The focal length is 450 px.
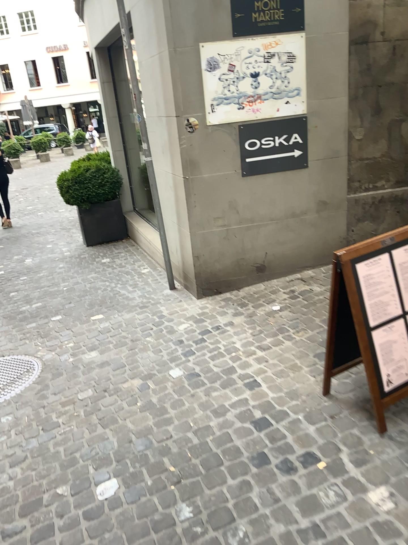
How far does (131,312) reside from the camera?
3918 millimetres

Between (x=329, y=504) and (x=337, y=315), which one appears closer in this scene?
(x=329, y=504)

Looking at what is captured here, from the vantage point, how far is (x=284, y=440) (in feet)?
6.98

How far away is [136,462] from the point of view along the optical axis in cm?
215

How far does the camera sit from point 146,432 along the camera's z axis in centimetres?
235

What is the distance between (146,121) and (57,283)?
2.02 meters

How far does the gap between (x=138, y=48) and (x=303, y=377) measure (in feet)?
10.1

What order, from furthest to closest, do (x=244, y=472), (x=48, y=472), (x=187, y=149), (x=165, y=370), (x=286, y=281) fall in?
(x=286, y=281)
(x=187, y=149)
(x=165, y=370)
(x=48, y=472)
(x=244, y=472)

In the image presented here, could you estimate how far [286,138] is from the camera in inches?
143

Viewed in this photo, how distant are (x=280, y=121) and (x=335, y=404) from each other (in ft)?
7.37

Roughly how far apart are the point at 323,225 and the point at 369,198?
0.50 meters

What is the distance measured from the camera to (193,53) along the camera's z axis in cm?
332

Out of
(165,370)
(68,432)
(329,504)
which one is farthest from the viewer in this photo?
(165,370)

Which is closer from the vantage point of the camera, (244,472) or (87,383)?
(244,472)

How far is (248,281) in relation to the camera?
401 centimetres

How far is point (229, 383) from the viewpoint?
8.73 ft

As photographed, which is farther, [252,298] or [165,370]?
[252,298]

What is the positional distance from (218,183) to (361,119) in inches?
51.3

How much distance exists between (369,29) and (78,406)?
3.47m

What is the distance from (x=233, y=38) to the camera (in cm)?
334

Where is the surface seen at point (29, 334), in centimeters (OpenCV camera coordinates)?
(-147, 57, 386)

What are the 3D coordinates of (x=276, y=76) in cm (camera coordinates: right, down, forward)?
(56, -144, 347)

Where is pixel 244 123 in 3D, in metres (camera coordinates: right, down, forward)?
(0.32, -1.11, 3.55)
